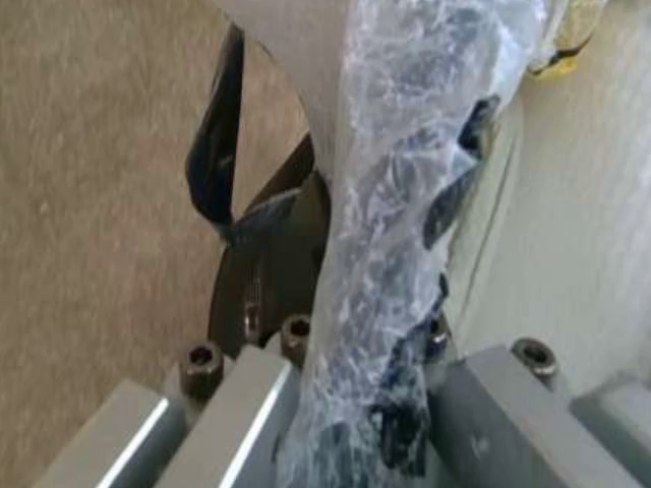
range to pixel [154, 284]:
0.376 m.
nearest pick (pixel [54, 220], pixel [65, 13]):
Pixel [54, 220].
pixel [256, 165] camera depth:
0.431 m.
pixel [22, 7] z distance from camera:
0.418 m.
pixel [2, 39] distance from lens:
0.404 m.
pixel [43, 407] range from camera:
0.332 m.
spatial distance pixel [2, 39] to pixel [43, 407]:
0.247 m.
